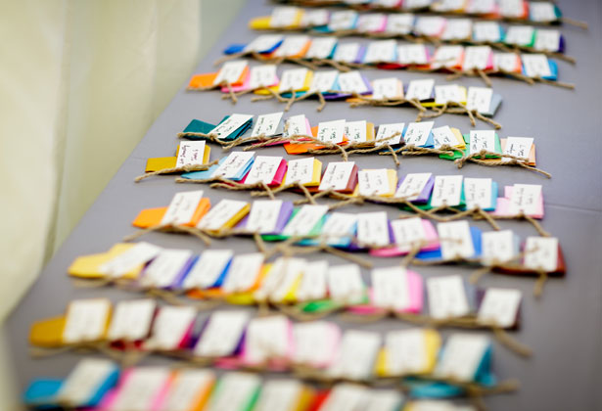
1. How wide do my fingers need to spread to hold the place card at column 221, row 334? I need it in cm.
3.1 cm
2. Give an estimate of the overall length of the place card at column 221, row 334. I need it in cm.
5.1 cm
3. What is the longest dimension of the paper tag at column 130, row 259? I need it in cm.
5.3 cm
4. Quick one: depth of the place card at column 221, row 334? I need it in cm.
70.3 cm
